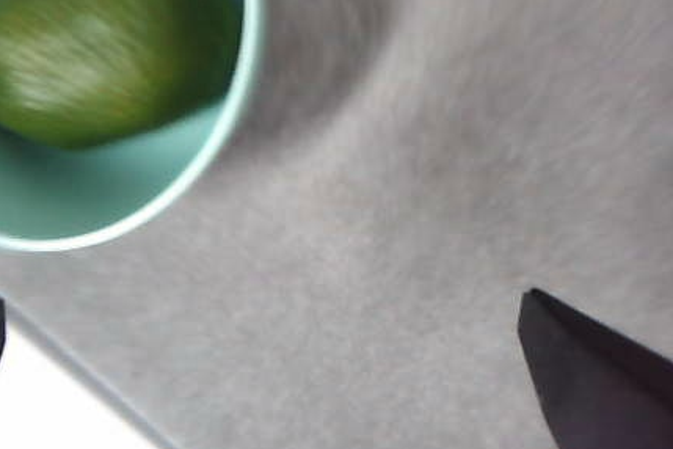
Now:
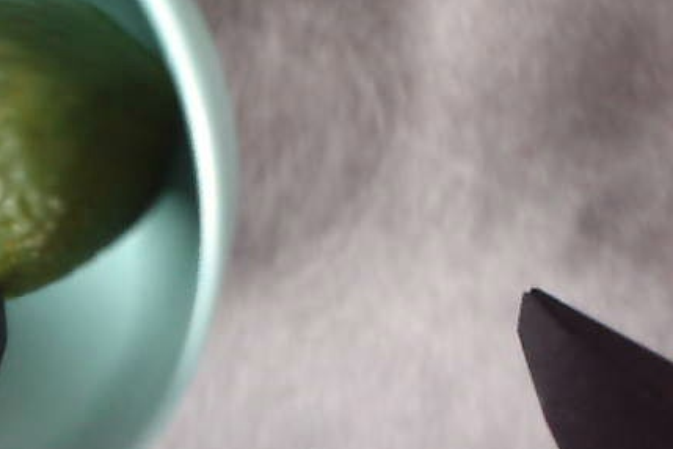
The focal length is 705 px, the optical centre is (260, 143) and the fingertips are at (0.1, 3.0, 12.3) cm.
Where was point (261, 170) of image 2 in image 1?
[276, 68]
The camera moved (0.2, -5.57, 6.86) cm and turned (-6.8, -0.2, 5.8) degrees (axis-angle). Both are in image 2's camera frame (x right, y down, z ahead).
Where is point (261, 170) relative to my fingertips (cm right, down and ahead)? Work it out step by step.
Match in image 1: (276, 68)
Lens distortion: small
With the camera's turn undone = (276, 68) rotated by (6.8, 0.2, -5.8) degrees = (267, -19)
Parallax in y = -19 - 170 = -189 px
Pixels from centre = -19 - 143 = -162 px
Depth = (focal length * move down - pixels from centre * move ahead) / parallax = (705 * (-5.57) - (-162) * 6.86) / (-189) = (-3926.85 - (-1111.32)) / (-189) = -2815.53 / (-189) = 14.9 cm
Right of the camera = (x - centre x) * depth / focal length = (261 - 260) * 14.9 / 705 = 0.0 cm
Down from the camera = (y - centre y) * depth / focal length = (170 - 143) * 14.9 / 705 = 0.6 cm
Offset = (right, down, depth) - fingertips = (0.0, 0.6, 14.9) - (0.1, 3.0, 12.3) = (-0.1, -2.4, 2.6) cm
Is that point where the fingertips would close? no
